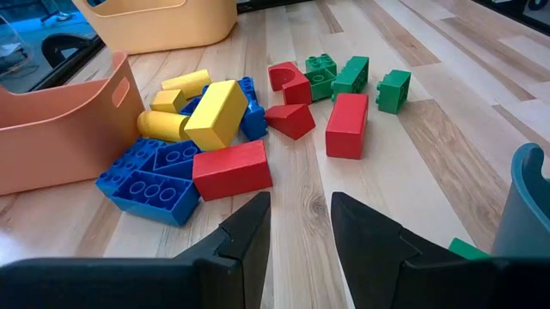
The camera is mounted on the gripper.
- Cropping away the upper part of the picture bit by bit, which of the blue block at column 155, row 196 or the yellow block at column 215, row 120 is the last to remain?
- The blue block
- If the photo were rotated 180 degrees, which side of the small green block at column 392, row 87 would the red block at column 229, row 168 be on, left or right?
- Right
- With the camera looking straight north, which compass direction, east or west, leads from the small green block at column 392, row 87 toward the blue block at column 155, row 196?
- West
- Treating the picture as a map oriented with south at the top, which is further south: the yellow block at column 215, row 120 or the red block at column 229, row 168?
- The yellow block
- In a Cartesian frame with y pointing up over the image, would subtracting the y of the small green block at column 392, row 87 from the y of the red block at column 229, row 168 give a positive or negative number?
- Negative
